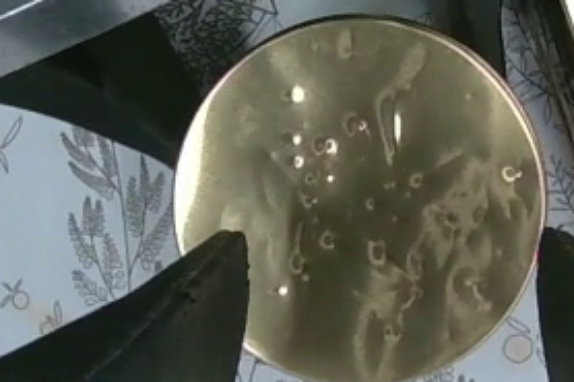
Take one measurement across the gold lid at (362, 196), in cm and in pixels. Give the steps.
True span ≈ 8.1 cm
Opposite edges: (262, 45), (467, 353)
Apparent span = √((467 − 262)² + (353 − 45)²) = 370 px
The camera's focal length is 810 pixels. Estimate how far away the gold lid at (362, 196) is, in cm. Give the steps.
Depth = focal length × true span / apparent span = 810 × 8.1 / 370 = 17.7 cm
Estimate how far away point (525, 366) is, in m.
0.251
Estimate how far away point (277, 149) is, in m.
0.179
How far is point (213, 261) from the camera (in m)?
0.124
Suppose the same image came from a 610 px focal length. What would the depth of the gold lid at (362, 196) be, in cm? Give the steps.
Depth = focal length × true span / apparent span = 610 × 8.1 / 370 = 13.4 cm
